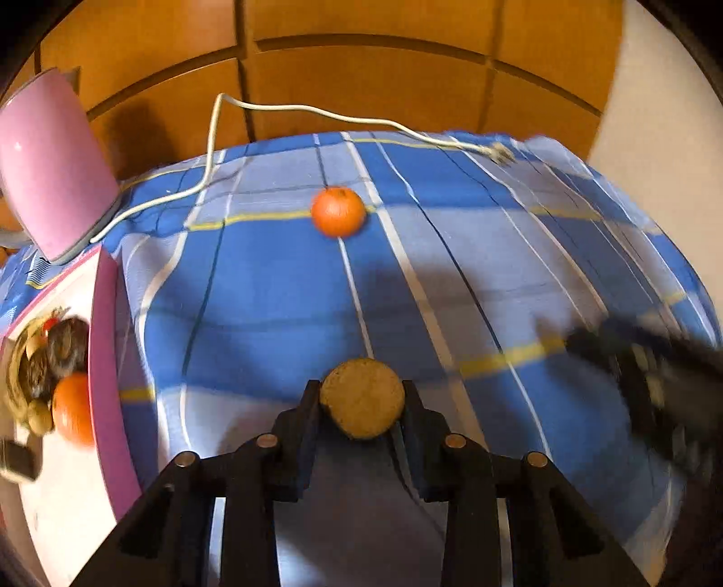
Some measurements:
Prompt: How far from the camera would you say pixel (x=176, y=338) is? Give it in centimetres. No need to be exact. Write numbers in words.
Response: Eleven centimetres.

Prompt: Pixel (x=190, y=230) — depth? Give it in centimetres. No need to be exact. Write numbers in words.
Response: Twenty centimetres.

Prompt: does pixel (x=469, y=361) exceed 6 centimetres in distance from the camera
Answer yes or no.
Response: Yes.

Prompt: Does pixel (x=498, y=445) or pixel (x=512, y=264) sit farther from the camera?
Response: Pixel (x=512, y=264).

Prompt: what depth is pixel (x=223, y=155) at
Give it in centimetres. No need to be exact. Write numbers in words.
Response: Twenty-nine centimetres.

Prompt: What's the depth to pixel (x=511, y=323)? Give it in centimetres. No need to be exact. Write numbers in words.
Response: Sixteen centimetres.

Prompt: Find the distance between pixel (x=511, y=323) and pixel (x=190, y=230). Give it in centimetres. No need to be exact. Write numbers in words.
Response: Twenty-five centimetres.

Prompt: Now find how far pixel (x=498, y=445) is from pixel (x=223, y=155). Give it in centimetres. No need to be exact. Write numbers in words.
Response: Forty-one centimetres.

